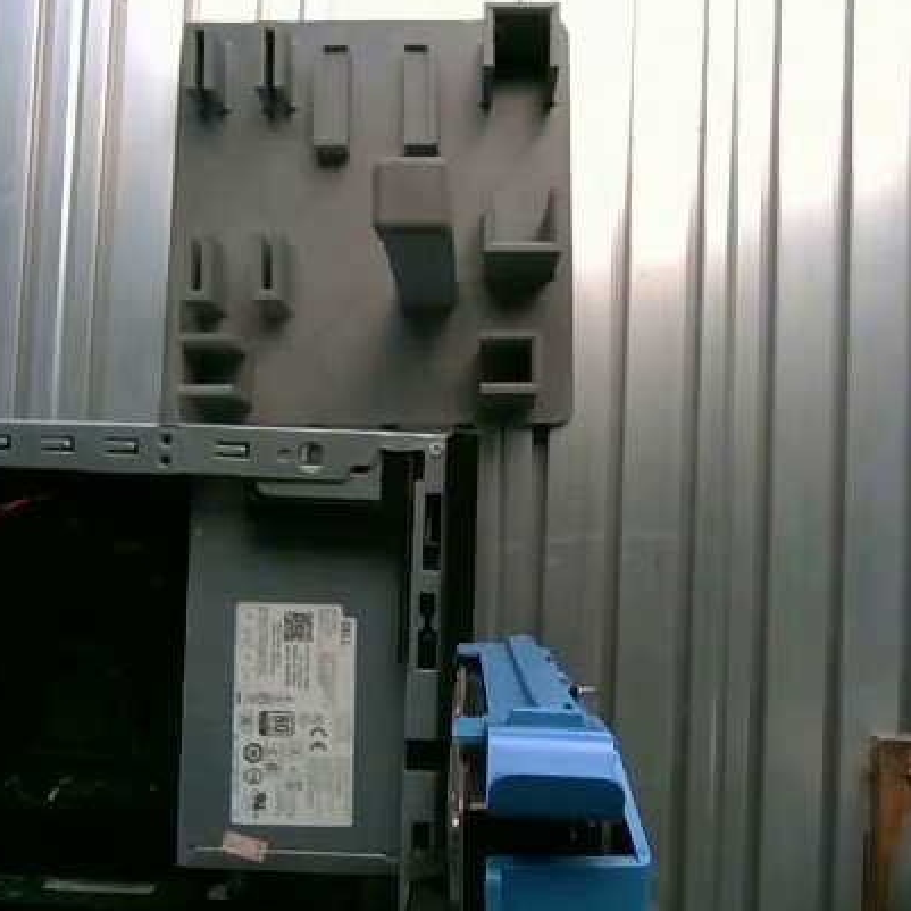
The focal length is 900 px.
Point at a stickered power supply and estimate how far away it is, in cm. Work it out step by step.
Position in the image: (298, 707)
Opposite edges: (309, 870), (326, 434)
Size in the image = √((326 − 309)² + (870 − 434)²) = 436 px
Physical size ≈ 15.2 cm
Depth = focal length × physical size ÷ size in the image = 900 × 15.2 ÷ 436 = 31.4 cm
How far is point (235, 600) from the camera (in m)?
0.317
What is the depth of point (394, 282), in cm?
47.5
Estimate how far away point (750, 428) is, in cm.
48.0
